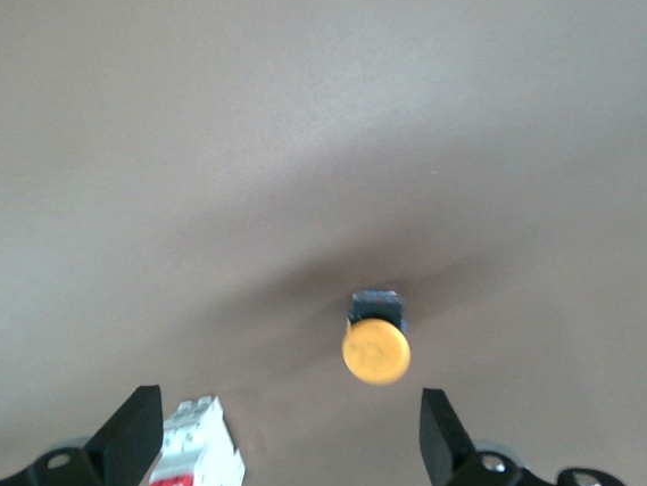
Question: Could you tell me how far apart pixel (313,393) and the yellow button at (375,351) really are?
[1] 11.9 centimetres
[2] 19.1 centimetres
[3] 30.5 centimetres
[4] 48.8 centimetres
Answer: 1

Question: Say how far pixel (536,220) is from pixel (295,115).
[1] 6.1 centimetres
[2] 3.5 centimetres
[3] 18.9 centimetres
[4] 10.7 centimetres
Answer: 3

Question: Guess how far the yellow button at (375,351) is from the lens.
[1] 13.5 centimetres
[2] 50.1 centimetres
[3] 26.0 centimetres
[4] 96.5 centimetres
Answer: 3

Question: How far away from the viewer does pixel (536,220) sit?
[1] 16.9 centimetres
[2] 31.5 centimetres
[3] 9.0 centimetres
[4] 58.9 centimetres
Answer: 2

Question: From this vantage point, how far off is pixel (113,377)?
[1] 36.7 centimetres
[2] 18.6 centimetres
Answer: 1

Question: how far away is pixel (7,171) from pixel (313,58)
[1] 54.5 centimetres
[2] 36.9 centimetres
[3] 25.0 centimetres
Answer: 3

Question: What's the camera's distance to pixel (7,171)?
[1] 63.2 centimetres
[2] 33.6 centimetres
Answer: 2

